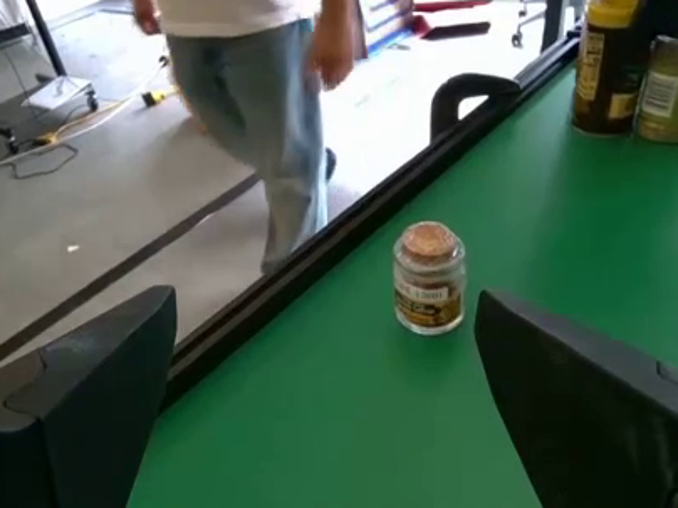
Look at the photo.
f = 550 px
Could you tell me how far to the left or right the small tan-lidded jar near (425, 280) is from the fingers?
Taken left-right from the claw, the small tan-lidded jar near (425, 280) is located 70 millimetres to the right.

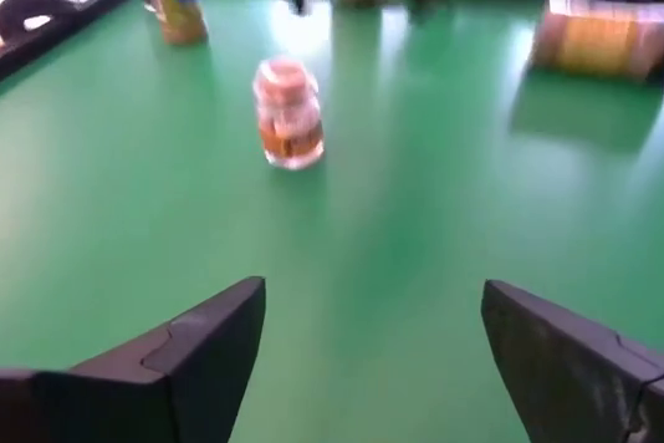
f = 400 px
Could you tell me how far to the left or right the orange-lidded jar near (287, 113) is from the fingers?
Taken left-right from the claw, the orange-lidded jar near (287, 113) is located 37 millimetres to the left.

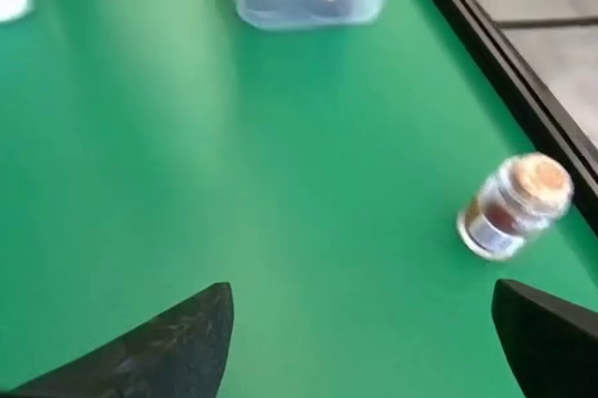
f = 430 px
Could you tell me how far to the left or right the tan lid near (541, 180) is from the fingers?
Taken left-right from the claw, the tan lid near (541, 180) is located 103 millimetres to the right.

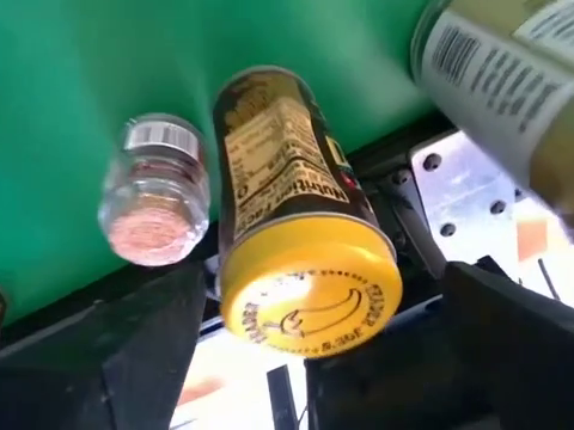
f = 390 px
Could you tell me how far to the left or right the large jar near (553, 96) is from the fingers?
Taken left-right from the claw, the large jar near (553, 96) is located 58 millimetres to the right.

